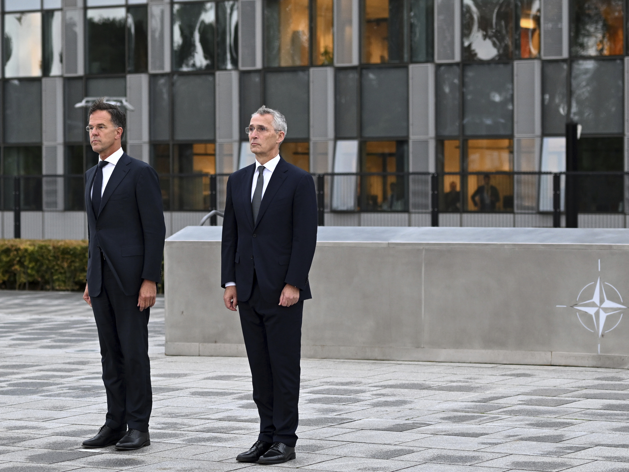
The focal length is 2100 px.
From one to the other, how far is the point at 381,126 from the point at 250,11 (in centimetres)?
523

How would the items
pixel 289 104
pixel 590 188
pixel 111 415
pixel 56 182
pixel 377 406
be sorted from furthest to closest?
pixel 289 104 → pixel 56 182 → pixel 590 188 → pixel 377 406 → pixel 111 415

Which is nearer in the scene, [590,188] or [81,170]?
[590,188]

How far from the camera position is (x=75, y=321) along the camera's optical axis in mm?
28561

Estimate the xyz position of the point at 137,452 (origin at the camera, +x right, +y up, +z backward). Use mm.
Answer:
(-1007, -1230, -11918)

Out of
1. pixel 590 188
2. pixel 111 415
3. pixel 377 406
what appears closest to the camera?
pixel 111 415

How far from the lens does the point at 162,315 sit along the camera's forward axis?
3045 centimetres

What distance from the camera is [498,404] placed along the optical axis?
48.7ft

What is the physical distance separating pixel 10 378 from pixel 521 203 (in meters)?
17.4

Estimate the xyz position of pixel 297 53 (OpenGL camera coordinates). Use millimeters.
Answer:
(-443, 4681, -53690)

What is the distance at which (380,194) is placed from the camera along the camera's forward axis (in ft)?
119

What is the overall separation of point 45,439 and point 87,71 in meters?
45.8

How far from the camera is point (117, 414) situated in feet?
40.3

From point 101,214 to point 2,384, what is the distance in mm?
5508

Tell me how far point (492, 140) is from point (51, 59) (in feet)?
48.0

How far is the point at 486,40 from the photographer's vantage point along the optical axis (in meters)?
50.0

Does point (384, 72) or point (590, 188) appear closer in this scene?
point (590, 188)

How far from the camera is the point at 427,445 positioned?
12.0m

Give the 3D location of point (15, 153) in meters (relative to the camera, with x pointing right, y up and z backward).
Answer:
(-8.47, 2.34, -59.51)

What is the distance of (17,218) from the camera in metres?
44.2

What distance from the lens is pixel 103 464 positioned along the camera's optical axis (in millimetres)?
11286

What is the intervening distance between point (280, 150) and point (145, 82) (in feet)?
17.9

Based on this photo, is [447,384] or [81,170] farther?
[81,170]
